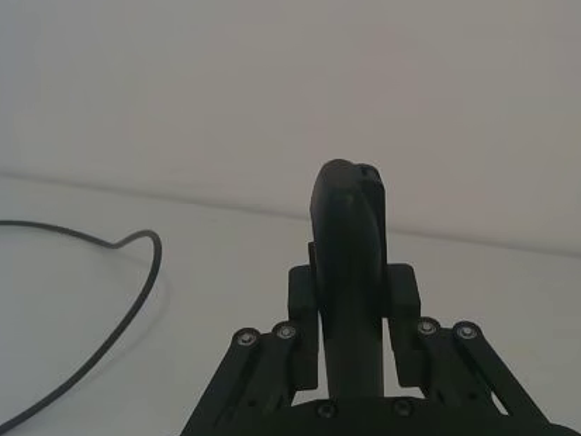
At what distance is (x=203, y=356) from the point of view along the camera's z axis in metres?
0.375

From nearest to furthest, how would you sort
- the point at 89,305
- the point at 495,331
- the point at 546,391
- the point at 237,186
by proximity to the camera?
the point at 546,391
the point at 495,331
the point at 89,305
the point at 237,186

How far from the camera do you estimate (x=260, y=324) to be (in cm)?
39.7

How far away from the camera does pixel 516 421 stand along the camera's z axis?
11.2cm

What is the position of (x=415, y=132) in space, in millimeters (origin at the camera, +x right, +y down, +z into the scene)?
(104, -71, 452)

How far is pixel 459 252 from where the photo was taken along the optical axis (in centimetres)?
45.1

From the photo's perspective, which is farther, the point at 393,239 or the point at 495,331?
the point at 393,239

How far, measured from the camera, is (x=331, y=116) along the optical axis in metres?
0.471

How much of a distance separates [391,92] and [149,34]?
22.2 centimetres

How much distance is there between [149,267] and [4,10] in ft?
0.969

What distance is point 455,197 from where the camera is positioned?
0.468 metres

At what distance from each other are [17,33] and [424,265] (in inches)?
17.39

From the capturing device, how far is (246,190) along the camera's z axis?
21.25 inches

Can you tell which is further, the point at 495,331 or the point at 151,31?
the point at 151,31

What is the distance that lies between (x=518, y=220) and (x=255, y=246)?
22.5 cm

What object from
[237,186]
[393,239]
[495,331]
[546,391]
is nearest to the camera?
[546,391]

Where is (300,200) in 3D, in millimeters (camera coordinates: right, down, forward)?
(10, -17, 524)

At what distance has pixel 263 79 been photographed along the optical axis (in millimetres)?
475

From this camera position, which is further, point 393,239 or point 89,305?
point 393,239

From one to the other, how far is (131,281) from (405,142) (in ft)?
0.818

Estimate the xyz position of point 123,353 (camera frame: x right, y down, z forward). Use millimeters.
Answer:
(-111, 90, 383)

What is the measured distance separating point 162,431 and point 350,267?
8.76 inches

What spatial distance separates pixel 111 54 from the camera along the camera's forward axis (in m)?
0.516
